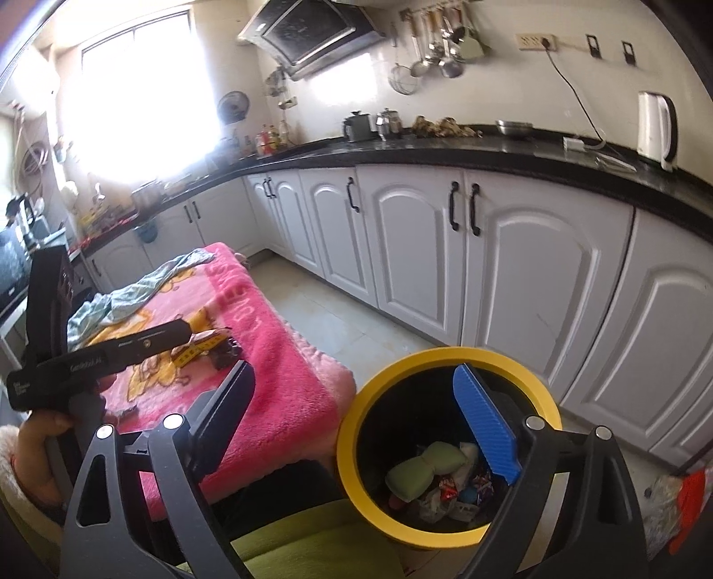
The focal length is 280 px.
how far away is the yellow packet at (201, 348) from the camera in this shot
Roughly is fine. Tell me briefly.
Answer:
The yellow packet at (201, 348) lies at roughly 363 millimeters from the camera.
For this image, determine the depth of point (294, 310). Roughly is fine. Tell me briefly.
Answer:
The depth of point (294, 310) is 1433 millimeters.
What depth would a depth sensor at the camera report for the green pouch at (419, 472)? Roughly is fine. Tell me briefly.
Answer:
The green pouch at (419, 472) sits 361 millimeters from the camera.
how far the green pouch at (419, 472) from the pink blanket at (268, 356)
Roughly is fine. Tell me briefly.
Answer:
The green pouch at (419, 472) and the pink blanket at (268, 356) are 300 millimeters apart.
